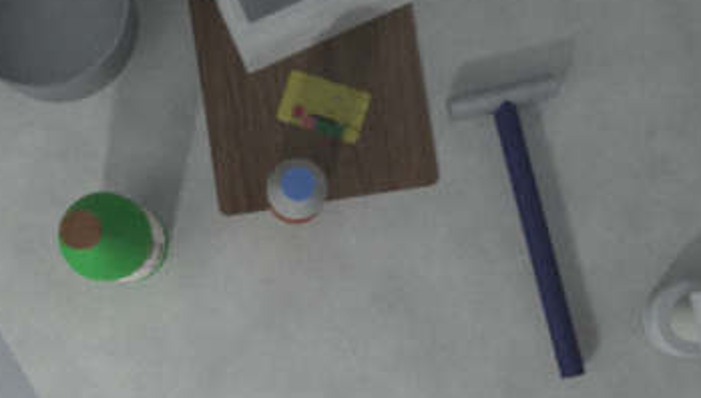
Need to know if point (565, 49) is further from the camera than the bottle located at (111, 238). Return a boolean. -> true
Looking at this photo, what's the depth of point (647, 320)? Report lengths in meters. -> 1.121 metres
I want to know how far point (29, 71) is from the camera. Report lengths in meters. -> 1.112 metres
Report the depth value at point (665, 330). Report lengths in meters. -> 1.105 metres
how far between the bottle located at (111, 238) and point (517, 33)
Report lengths in meters. -> 0.504 metres
Tell me how far into the scene point (517, 33) sits, measured from the camera. Report lengths in meters. -> 1.154 metres
the camera and point (308, 101) less than 0.5 metres apart? Return a boolean. -> false
Let me know the depth of point (671, 282). Report lengths in meters. -> 1.117 metres
